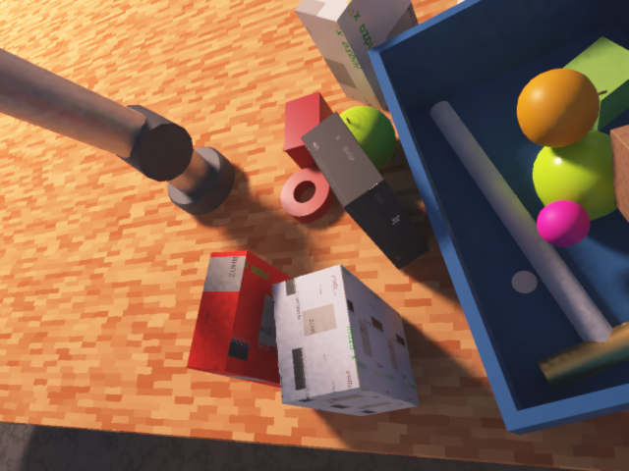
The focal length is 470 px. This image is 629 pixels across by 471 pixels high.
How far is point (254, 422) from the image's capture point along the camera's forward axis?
0.520m

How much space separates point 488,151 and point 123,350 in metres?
0.536

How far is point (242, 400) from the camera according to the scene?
53.6cm

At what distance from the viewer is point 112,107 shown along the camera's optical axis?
20.55 inches

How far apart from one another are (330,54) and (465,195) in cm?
23.0

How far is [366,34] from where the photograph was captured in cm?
51.7

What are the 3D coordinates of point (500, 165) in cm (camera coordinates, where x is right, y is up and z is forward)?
(20.2, 7.6, 50.6)

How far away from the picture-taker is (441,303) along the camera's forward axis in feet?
1.574

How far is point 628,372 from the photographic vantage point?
1.276 feet

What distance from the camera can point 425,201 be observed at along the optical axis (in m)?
0.398

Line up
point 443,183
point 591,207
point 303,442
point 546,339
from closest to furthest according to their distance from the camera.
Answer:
point 591,207 < point 546,339 < point 303,442 < point 443,183

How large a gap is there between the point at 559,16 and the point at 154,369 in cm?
62.7

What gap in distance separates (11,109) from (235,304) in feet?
0.997

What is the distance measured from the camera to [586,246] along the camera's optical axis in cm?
43.9

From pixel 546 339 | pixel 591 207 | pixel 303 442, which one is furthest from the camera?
pixel 303 442

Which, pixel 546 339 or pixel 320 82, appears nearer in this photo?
pixel 546 339

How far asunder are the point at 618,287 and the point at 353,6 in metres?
0.372

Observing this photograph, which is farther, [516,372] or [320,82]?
[320,82]

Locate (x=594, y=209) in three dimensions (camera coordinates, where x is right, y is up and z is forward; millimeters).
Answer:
(239, 22, 399)

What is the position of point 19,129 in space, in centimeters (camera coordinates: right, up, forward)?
(-64.3, 23.2, 101.7)

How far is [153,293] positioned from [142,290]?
0.074ft

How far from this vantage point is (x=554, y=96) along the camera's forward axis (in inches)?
14.31

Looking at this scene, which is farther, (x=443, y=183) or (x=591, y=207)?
(x=443, y=183)
